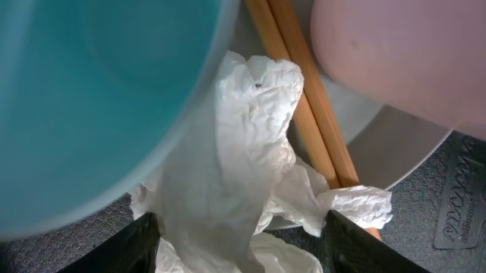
### Give the vertical distance between the gripper's pointing direction and the crumpled white tissue at x=236, y=160 in the hand-mounted camera view. Use a full sentence.
For the arm to point straight at the crumpled white tissue at x=236, y=160, its up/down shift in the gripper's own frame is 0.026 metres up.

### Relative to the gripper, how far over to the left or right is the brown chopsticks at x=311, y=114? Use a full sentence.
Measured left/right from the fingertips, the brown chopsticks at x=311, y=114 sit 0.029 metres right.

### Is the fingertip distance to the light-blue cup at x=84, y=99 shorter than 0.036 metres? (Y/N)
N

### Gripper-to-pale plate at x=395, y=152 alignment offset, please. Use a full sentence.
For the TCP to aim directly at the pale plate at x=395, y=152, the required in-plane correction is 0.073 metres right and 0.014 metres up.

### Would the gripper still be short of the pale plate at x=395, y=152 after advancing 0.02 metres in the direction it points? (Y/N)
Y

